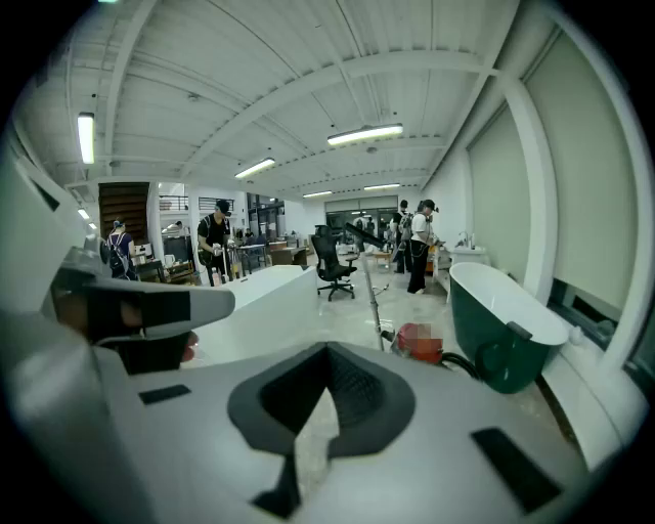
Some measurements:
Input: If I'm looking through this camera, how far away is the upright wand at <369, 291>? Round it.
Output: 3 feet
Input: What is the distance between the camera and pixel <378, 265>? Round it.
Output: 14 feet
Input: I'd like the distance from the camera to pixel <329, 166>. Round it.
Output: 13 feet
Input: For this image, determine the depth of pixel <468, 228>. Round it.
Output: 7 feet
Input: Let me know the depth of pixel <375, 174>. Round it.
Output: 15 feet
Input: Could you check which is nearer to the camera, the canister at <422, 342> or pixel <197, 168>?
Output: The canister at <422, 342>
Input: What's the straight distance from the canister at <422, 342> over to pixel <375, 174>? Round it.
Output: 17 feet
Input: From the camera's point of view, is pixel <359, 186> or pixel <449, 282> farther away?
Output: Pixel <359, 186>
